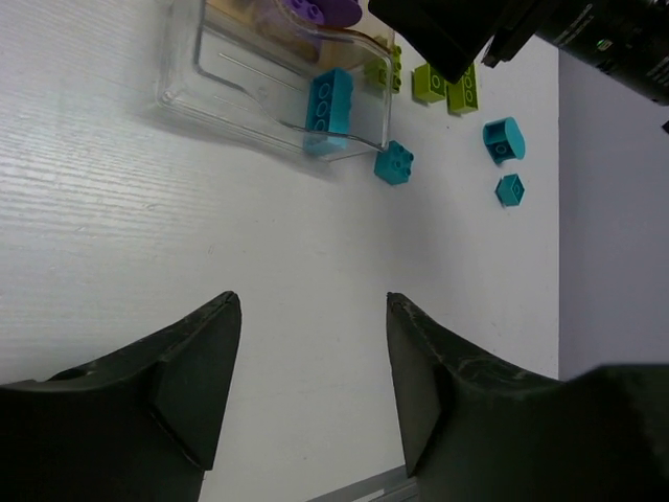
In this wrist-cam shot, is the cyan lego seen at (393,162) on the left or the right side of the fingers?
Right.
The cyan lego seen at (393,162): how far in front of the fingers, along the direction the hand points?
23.6 cm.
